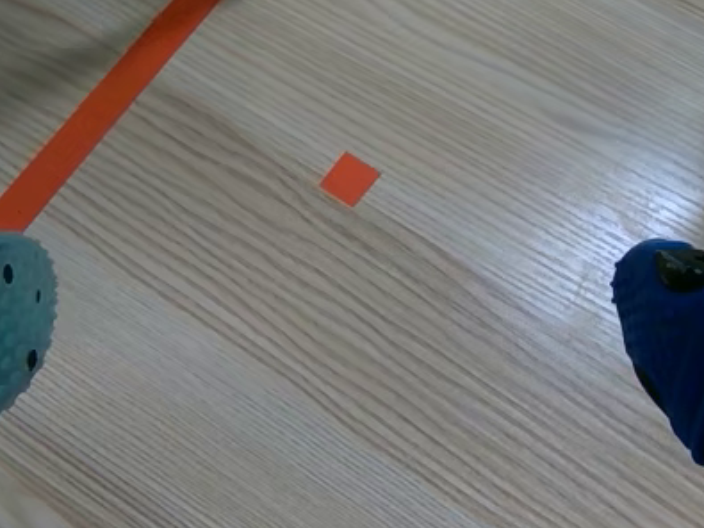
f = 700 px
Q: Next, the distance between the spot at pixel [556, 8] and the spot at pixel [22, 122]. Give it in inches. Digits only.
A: 10.1
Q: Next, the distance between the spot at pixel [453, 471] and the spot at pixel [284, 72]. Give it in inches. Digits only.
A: 7.6
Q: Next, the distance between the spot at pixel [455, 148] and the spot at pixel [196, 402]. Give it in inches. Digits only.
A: 6.1
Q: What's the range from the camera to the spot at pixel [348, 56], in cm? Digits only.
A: 32.7
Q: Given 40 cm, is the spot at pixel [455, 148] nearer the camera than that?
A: yes
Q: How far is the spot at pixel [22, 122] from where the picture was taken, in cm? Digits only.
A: 33.0
